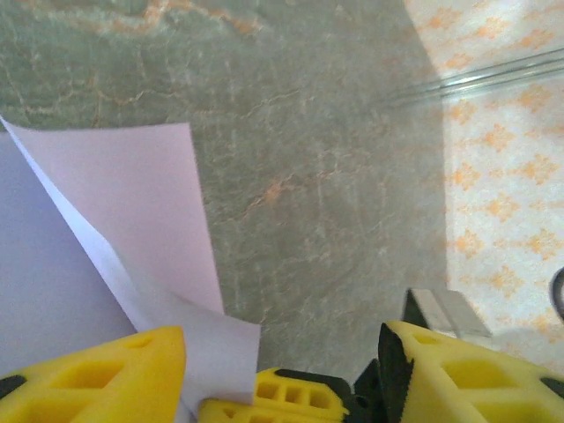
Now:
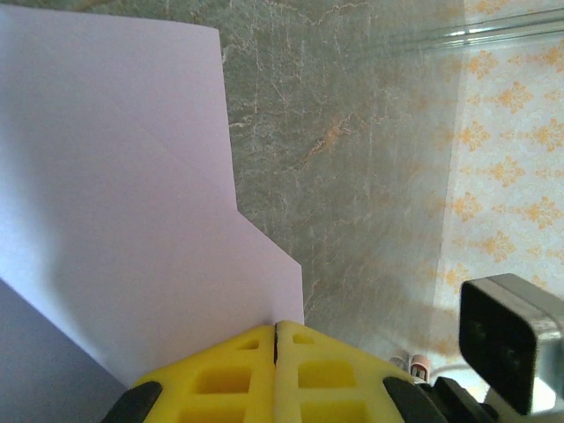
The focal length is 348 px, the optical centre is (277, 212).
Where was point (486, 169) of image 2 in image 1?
[482, 206]
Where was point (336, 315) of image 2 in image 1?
[296, 340]
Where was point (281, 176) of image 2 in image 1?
[221, 226]
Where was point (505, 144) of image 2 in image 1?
[496, 181]
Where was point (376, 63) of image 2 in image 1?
[317, 132]
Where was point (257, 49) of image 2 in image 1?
[191, 143]
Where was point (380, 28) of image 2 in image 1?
[318, 106]
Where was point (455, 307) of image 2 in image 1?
hidden
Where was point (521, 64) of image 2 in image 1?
[498, 108]
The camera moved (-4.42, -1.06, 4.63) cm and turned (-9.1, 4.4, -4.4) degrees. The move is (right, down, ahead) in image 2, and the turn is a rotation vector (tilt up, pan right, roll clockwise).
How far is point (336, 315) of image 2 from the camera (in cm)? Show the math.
In image 1: (296, 340)
Lens distortion: small
Corrected for the turn = (296, 340) rotated by (9.1, -4.4, 4.4) degrees = (262, 280)
Parallax in x = 262 - 336 = -74 px
Pixels from centre = 262 - 277 = -15 px
Depth = (focal length * move right - pixels from centre * move ahead) / parallax = (348 * (-4.42) - (-15) * 4.63) / (-74) = (-1538.16 - (-69.45)) / (-74) = -1468.71 / (-74) = 19.8 cm
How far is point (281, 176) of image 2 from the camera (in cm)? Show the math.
In image 1: (221, 226)
Lens distortion: small
Corrected for the turn = (221, 226) rotated by (9.1, -4.4, 4.4) degrees = (194, 165)
Parallax in x = 194 - 281 = -87 px
Pixels from centre = 194 - 277 = -83 px
Depth = (focal length * move right - pixels from centre * move ahead) / parallax = (348 * (-4.42) - (-83) * 4.63) / (-87) = (-1538.16 - (-384.29)) / (-87) = -1153.87 / (-87) = 13.3 cm
